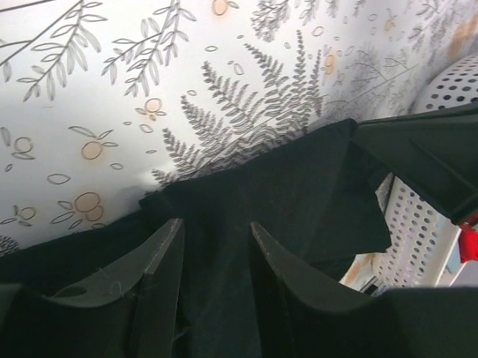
**Question:** What's the range from the camera to the black cloth at (308, 190)? Give it in cm. Answer in JSON.
**Answer:** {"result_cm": 22.5}

**Question:** Straight-line distance, gripper fingertips to the white perforated plastic laundry basket at (423, 235)? Give it in cm. Answer in JSON.
**Answer:** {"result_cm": 34.8}

**Question:** In which lateral direction, left or right, does the black cloth at (308, 190) sit relative to the gripper? Answer in JSON.
**Answer:** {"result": "right"}

